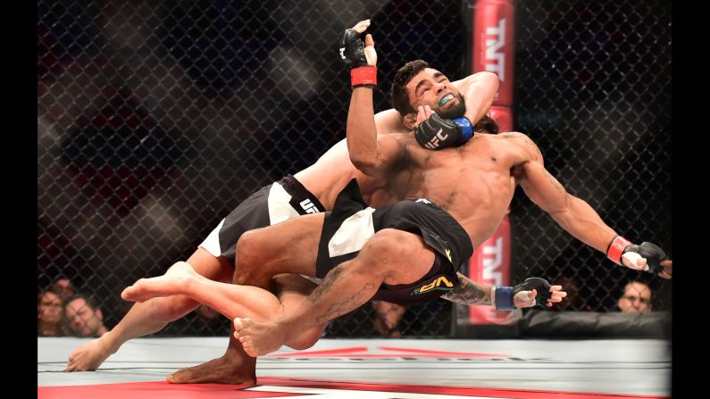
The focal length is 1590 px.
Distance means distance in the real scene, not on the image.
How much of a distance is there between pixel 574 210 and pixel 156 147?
3.41 m

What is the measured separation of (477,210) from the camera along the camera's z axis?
13.4 ft

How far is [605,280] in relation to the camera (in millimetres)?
7910

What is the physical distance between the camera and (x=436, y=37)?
747 cm

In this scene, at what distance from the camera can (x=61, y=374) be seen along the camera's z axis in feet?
13.8

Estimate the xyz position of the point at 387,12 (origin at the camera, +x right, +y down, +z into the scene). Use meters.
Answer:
(0.15, -0.90, 7.62)

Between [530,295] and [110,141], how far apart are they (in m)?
3.57

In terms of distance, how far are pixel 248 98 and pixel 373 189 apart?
3097 millimetres

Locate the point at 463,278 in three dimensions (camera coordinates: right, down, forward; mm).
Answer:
(311, 225, 4551)

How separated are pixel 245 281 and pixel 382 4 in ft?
12.7

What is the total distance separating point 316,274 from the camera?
391cm

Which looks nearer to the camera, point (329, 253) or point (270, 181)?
point (329, 253)

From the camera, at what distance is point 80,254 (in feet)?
23.3

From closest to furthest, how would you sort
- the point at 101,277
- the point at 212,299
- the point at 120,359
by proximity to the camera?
the point at 212,299
the point at 120,359
the point at 101,277

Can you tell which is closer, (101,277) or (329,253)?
(329,253)

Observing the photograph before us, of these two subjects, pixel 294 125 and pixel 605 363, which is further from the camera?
pixel 294 125

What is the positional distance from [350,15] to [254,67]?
522 mm

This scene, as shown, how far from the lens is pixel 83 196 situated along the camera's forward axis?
7203 mm

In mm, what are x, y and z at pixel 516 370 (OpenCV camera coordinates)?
(497, 527, 4895)

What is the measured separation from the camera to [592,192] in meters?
7.62

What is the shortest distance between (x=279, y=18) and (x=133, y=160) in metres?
0.97

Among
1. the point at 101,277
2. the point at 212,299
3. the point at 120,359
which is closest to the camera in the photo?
the point at 212,299

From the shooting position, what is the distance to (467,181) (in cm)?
409
